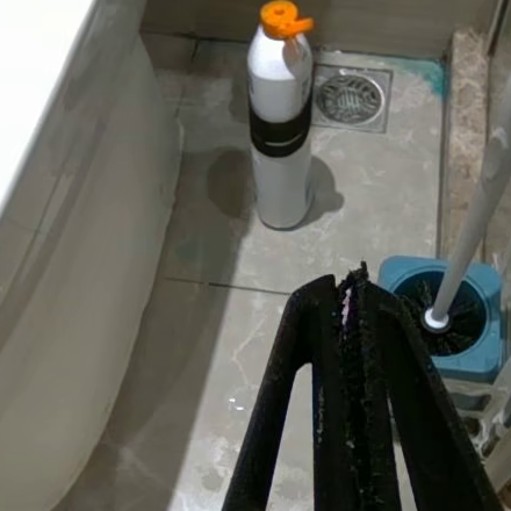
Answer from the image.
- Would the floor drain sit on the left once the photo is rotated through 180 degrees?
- yes
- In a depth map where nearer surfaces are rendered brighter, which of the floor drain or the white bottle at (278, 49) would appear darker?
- the floor drain
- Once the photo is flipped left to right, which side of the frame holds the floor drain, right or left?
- left
